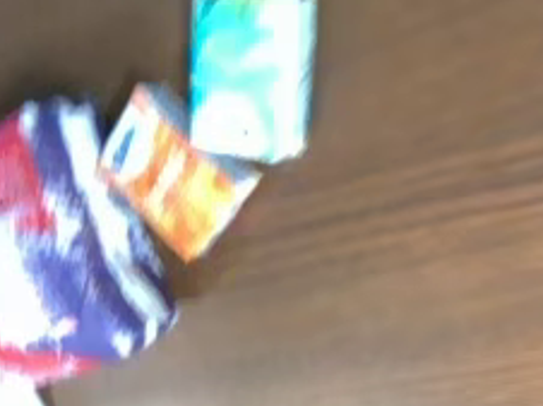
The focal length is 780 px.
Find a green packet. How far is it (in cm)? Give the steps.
Pixel: (255, 20)
Edge pixels: (190, 69), (310, 73)
Span in the image = sqrt((310 - 190)^2 + (73 - 69)^2) = 120 px
Real span: about 5.5 cm
Distance from the camera = focal length * real span / span in the image = 780 * 5.5 / 120 = 35.8 cm
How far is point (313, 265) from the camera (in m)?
0.39
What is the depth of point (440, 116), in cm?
34.4
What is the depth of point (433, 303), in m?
0.36
